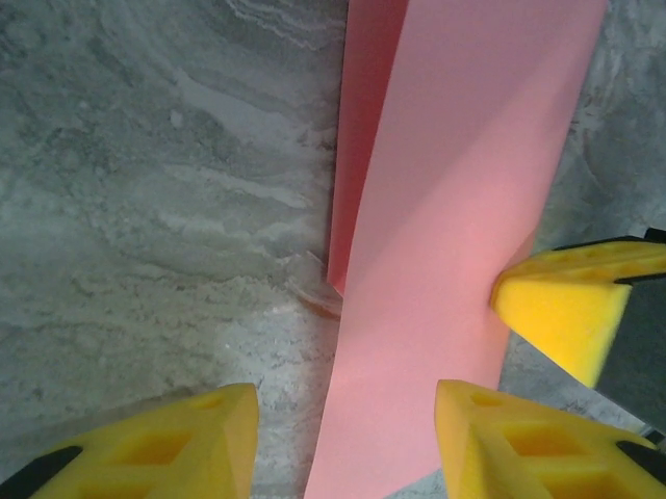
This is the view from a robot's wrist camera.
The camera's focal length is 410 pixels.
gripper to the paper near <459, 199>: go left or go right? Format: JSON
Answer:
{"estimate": "right"}
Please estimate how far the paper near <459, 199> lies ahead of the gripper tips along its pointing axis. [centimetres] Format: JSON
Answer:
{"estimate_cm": 5.4}
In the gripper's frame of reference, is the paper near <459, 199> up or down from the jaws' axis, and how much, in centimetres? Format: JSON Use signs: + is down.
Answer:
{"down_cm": -3.1}
